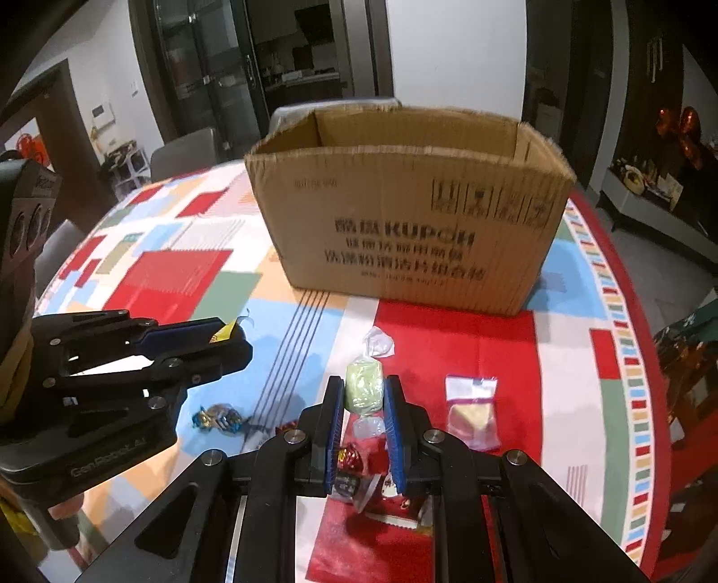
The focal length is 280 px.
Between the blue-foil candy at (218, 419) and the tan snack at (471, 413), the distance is 0.20 m.
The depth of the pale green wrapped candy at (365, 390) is 0.12 m.
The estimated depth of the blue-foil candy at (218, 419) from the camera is 0.19 m.
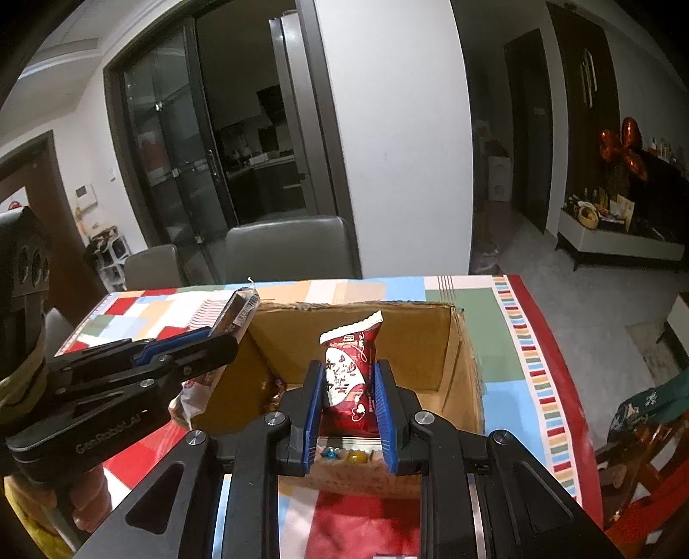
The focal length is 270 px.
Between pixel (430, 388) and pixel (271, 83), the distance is 3.58 m.
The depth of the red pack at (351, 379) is 0.11 m.
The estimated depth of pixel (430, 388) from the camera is 0.30 m.
